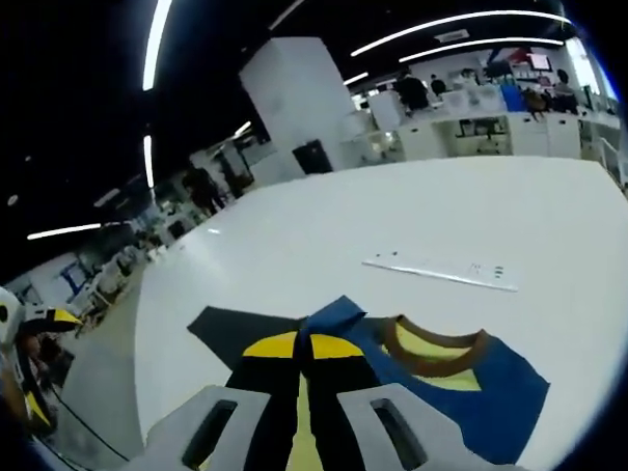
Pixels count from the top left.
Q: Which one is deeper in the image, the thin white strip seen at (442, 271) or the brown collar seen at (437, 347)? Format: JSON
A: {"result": "thin white strip"}
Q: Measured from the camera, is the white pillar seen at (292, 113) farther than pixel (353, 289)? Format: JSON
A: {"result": true}
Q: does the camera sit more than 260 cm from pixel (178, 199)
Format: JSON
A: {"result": true}
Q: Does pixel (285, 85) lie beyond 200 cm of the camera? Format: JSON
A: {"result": true}
